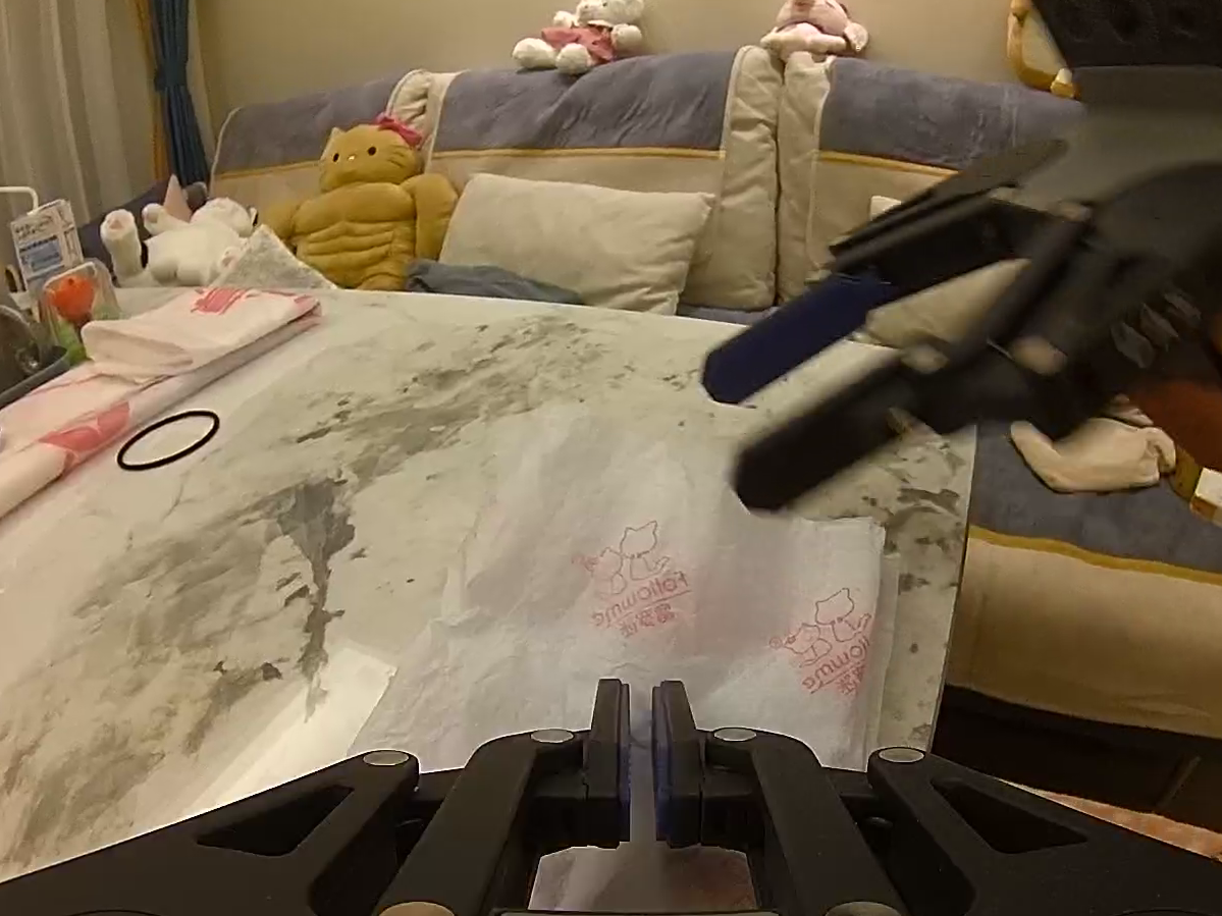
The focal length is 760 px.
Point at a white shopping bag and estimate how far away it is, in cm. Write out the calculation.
Position in the image: (615, 555)
Edges: (447, 588), (880, 588)
Size in the image = 880 - 447 = 433 px
True size ≈ 10.8 cm
Distance from the camera = focal length × true size / size in the image = 760 × 10.8 / 433 = 19.0 cm
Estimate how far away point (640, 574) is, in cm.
19.3
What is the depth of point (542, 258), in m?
1.298
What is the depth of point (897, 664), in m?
0.188
